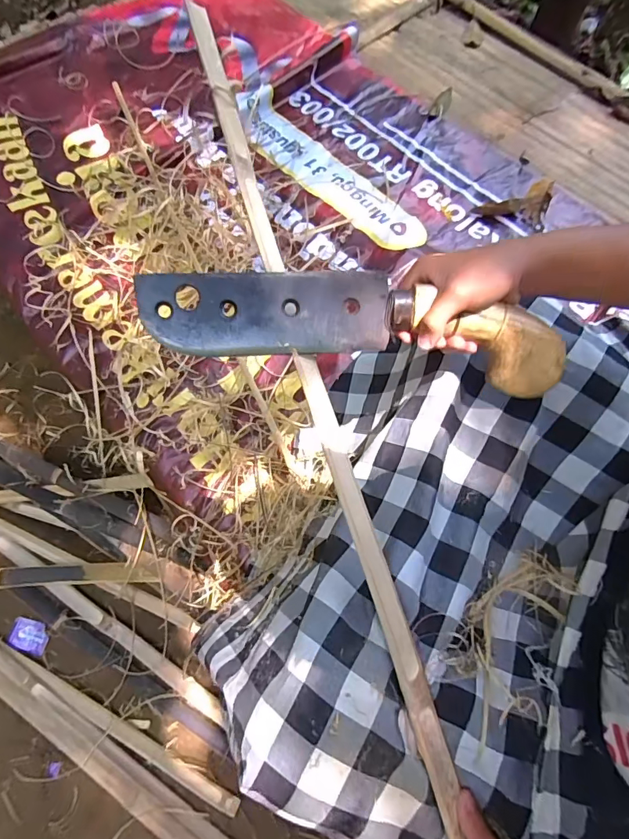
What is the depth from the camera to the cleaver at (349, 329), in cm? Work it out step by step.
Edges: (134, 296), (566, 350)
Real span across the view ≈ 39.0 cm
Span in pixels = sqrt((566 - 134)^2 + (350 - 296)^2) = 435 px
Focal length ≈ 440 px
Depth = focal length * real span / span in pixels = 440 * 39.0 / 435 = 39.4 cm
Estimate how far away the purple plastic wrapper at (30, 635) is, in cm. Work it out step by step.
Edges: (11, 628), (47, 643)
Real span across the view ≈ 8.5 cm
Span in pixels = sqrt((47 - 11)^2 + (643 - 628)^2) = 39 px
Depth = focal length * real span / span in pixels = 440 * 8.5 / 39 = 95.9 cm
